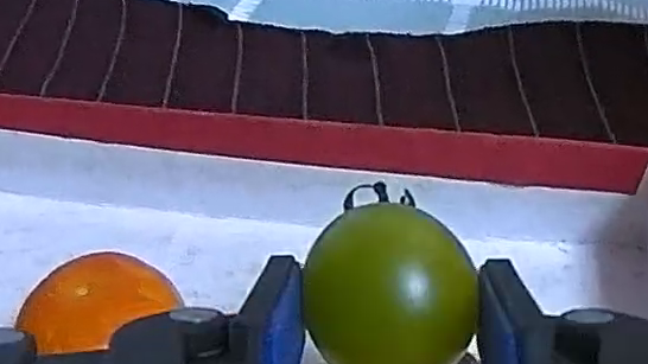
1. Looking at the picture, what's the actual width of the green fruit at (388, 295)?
2.9 cm
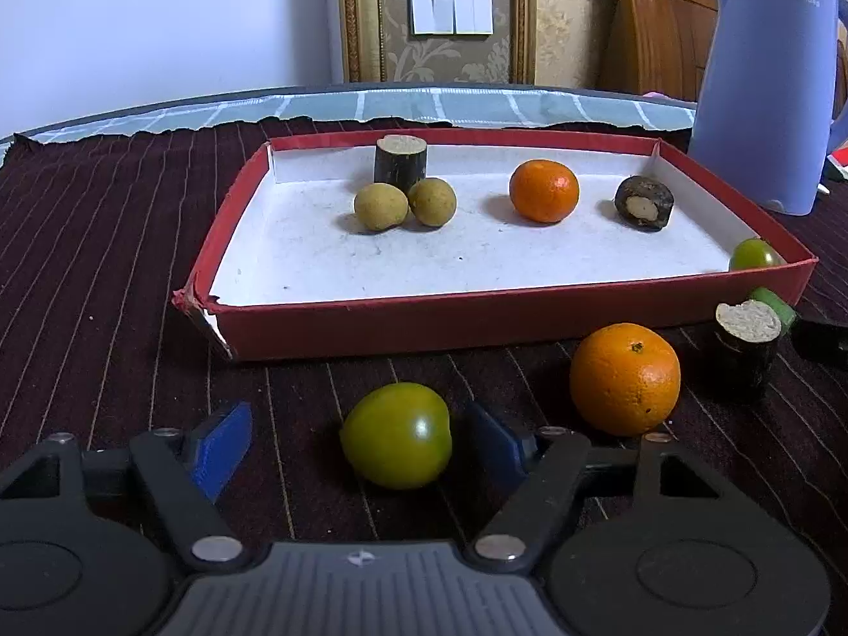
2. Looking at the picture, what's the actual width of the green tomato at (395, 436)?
3.3 cm
